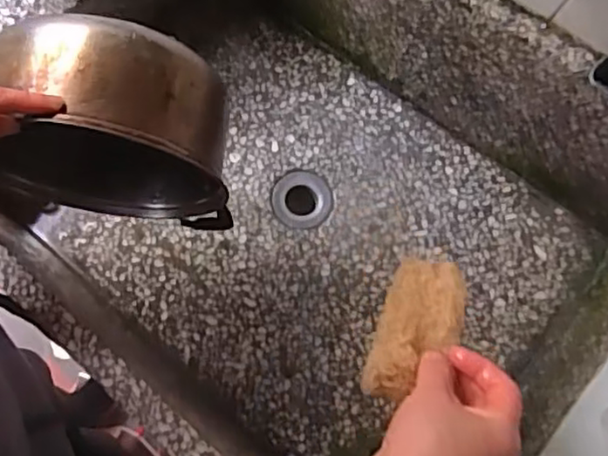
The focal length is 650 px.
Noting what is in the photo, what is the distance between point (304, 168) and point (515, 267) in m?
0.26

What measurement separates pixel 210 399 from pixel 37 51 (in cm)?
41.7

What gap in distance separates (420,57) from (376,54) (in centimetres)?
6.7

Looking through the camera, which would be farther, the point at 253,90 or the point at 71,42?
the point at 253,90

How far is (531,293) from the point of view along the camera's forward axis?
2.493 ft

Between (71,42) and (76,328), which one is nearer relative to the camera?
(71,42)

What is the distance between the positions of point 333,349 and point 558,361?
0.717ft

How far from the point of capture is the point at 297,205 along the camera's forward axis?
76.7cm

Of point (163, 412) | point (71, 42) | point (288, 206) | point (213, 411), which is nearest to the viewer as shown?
point (71, 42)

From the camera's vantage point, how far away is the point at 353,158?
0.78 m

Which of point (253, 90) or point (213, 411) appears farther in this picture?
point (253, 90)

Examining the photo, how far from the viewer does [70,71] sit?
0.40m

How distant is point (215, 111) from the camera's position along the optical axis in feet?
1.55

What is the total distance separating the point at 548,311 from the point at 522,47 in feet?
0.98

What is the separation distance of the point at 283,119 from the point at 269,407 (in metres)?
0.33

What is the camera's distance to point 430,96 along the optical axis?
762 millimetres

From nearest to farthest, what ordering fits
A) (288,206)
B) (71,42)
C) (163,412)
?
(71,42) → (163,412) → (288,206)

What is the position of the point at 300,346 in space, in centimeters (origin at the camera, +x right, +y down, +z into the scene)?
(-0.7, 12.6, 72.6)

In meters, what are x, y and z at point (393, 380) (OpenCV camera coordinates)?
(0.060, 0.104, 0.477)

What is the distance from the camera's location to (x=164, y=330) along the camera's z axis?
0.71 meters

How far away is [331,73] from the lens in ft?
2.63

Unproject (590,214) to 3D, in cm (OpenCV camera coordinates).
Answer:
(31.1, -1.8, 76.6)

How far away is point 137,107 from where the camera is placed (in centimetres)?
40.8
